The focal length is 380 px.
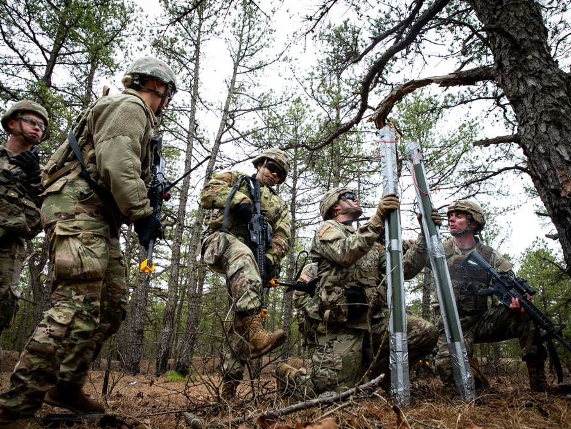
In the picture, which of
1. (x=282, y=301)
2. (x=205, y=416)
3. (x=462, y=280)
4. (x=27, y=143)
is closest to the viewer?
(x=205, y=416)

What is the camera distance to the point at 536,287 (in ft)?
41.9

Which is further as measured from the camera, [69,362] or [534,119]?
[534,119]

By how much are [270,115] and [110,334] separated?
9022 millimetres

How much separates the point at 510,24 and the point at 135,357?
8.86 m

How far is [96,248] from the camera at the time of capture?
2246 mm

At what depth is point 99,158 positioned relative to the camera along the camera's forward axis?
2.30 meters

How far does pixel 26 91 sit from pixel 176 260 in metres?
4.69

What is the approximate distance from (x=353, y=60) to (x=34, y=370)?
431cm

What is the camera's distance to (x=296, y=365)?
451cm

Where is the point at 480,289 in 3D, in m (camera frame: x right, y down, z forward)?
(2.40, 0.92, 4.76)

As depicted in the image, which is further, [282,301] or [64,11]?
[282,301]

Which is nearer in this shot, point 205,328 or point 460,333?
point 460,333

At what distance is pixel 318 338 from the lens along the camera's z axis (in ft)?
12.2

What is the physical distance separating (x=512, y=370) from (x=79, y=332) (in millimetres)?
9274

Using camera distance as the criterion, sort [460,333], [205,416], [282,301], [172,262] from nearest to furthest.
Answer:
[205,416] < [460,333] < [172,262] < [282,301]

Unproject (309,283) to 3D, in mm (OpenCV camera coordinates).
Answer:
(259, 744, 4073)

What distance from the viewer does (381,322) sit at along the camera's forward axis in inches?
144

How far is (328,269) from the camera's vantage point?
3.95 meters

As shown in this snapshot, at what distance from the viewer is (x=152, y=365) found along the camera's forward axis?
1219cm

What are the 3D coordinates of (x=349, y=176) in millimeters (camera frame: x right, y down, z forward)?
(1920, -1148, 11552)

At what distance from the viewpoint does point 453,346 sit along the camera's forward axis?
2.97 metres

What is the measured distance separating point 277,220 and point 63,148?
2.44m
